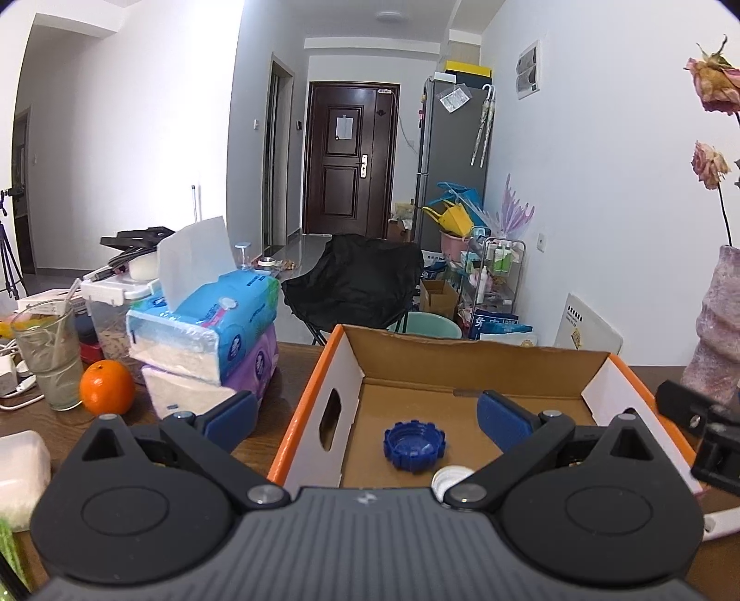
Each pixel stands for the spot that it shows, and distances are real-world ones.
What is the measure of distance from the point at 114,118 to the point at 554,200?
3.306 meters

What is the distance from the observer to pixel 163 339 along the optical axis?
0.245 m

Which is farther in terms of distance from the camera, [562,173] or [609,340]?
[562,173]

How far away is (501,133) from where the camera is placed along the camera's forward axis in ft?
7.187

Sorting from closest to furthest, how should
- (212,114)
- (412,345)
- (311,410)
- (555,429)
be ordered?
(555,429)
(311,410)
(412,345)
(212,114)

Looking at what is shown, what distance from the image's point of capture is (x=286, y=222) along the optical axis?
148.02 inches

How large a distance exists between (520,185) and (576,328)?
1095 millimetres

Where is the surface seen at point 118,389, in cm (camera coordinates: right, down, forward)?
(-24.3, 7.9, 26.5)

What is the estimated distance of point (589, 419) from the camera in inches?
12.82

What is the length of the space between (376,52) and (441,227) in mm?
2811

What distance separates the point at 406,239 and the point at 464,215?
1.410 m

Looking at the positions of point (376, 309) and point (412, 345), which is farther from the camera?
point (376, 309)

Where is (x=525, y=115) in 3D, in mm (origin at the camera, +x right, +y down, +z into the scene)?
(958, -1177, 1718)

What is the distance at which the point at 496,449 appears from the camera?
0.968 ft

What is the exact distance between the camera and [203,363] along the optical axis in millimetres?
249

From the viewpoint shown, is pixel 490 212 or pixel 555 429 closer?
pixel 555 429

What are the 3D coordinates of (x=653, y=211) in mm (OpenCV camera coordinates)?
(860, -293, 750)

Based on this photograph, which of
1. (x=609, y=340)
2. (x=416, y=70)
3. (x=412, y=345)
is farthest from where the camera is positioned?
(x=416, y=70)

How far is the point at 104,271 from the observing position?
0.314 meters

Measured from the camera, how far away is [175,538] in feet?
0.135

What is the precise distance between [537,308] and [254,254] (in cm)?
247.2

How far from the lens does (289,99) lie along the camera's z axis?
3.327 metres

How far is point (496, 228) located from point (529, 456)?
2.207 meters
